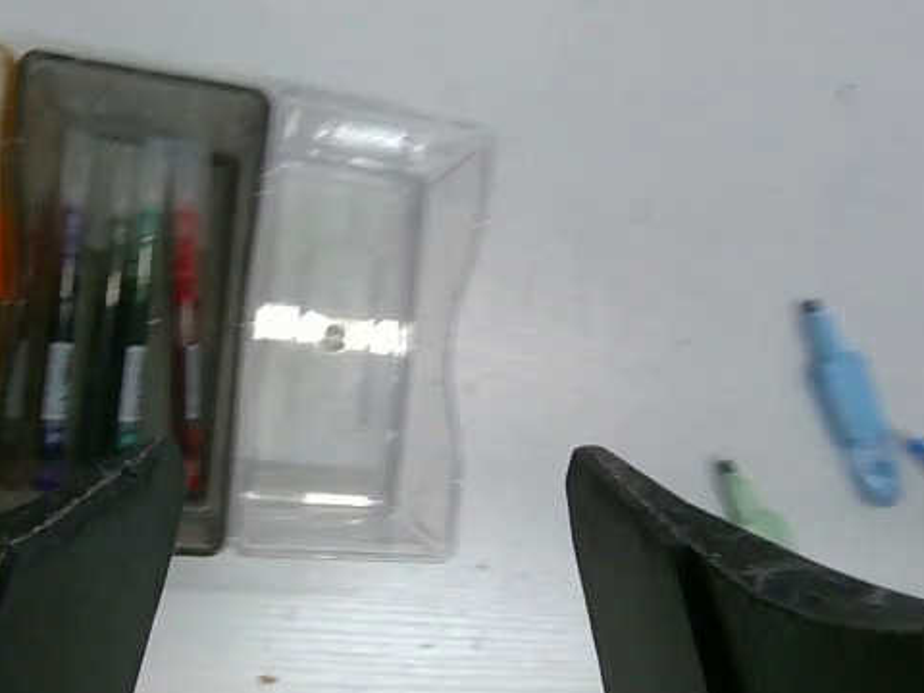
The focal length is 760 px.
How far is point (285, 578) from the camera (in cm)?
32.3
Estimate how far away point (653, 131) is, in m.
0.365
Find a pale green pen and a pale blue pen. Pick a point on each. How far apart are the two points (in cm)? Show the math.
Pale green pen: pixel (742, 503), depth ≈ 37.0 cm
Pale blue pen: pixel (840, 376), depth ≈ 37.8 cm
Offset in the image plane ≈ 8.2 cm
Depth offset = 37.8 - 37.0 = 0.8 cm
Distance = sqrt(offset in the image plane^2 + depth offset^2) = sqrt(8.2^2 + 0.8^2) = 8.2 cm
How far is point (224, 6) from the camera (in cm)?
31.5
